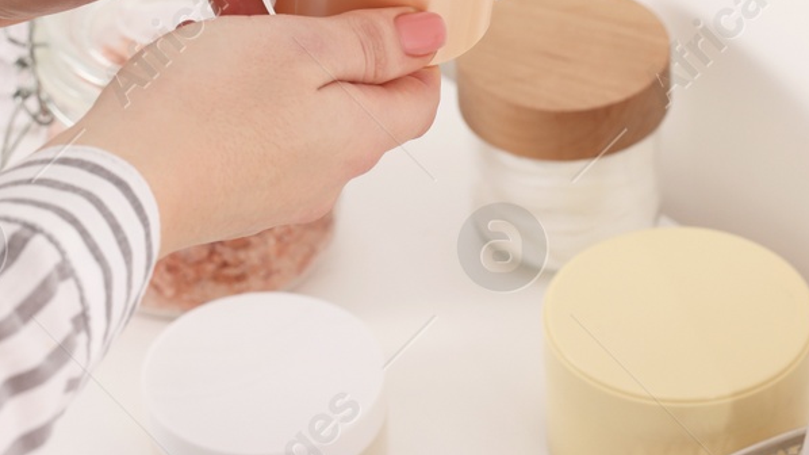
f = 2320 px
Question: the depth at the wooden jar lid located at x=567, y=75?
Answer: Close to 0.895 m.

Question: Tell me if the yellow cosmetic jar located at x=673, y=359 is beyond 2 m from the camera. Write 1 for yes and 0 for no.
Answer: 0

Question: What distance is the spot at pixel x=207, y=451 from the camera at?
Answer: Roughly 0.811 m from the viewpoint.

